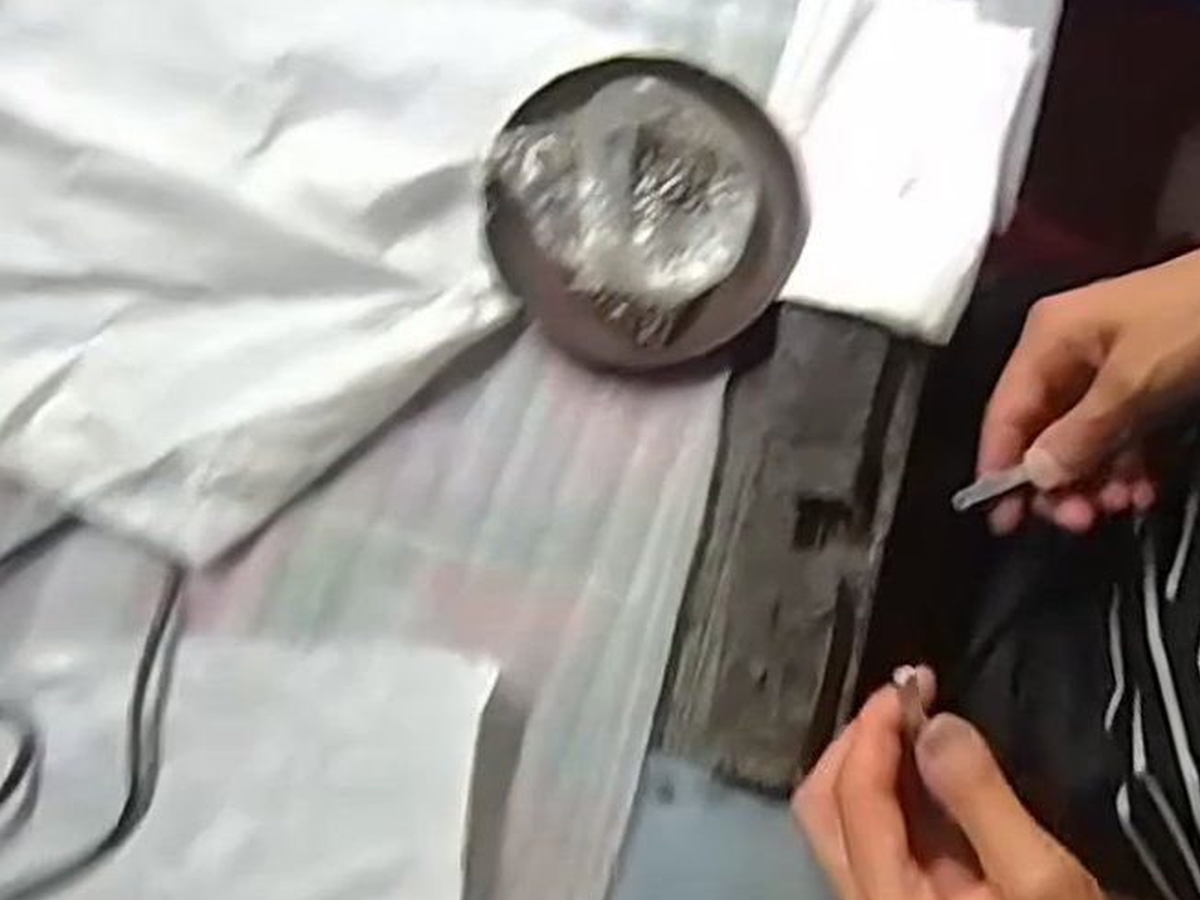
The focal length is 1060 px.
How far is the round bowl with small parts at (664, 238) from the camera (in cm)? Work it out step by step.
Edge pixels: (482, 218), (808, 218)
Physical size ≈ 11.9 cm
Size in the image = 808 − 482 = 326 px
Distance from the camera = focal length × physical size ÷ size in the image = 1060 × 11.9 ÷ 326 = 38.7 cm
